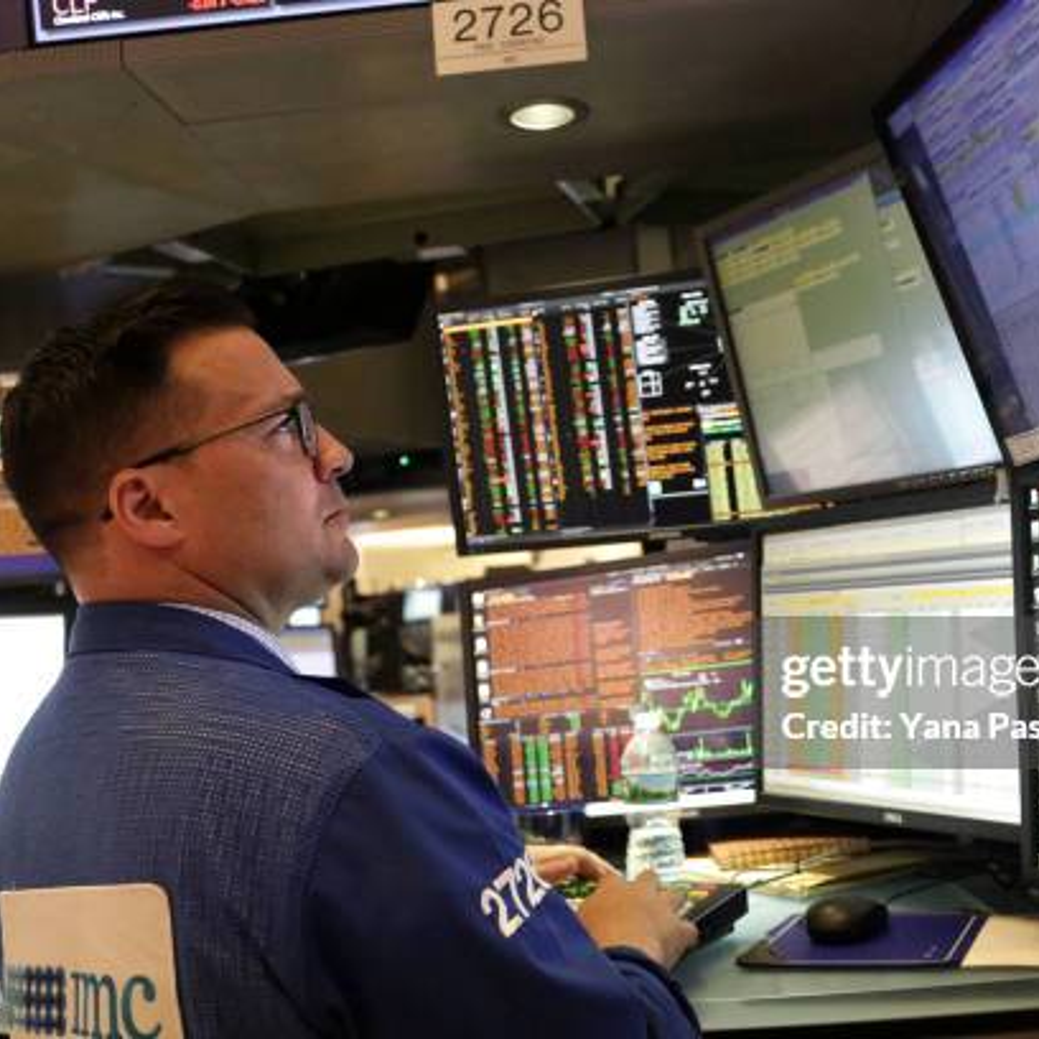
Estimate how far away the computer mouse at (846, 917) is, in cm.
136.0
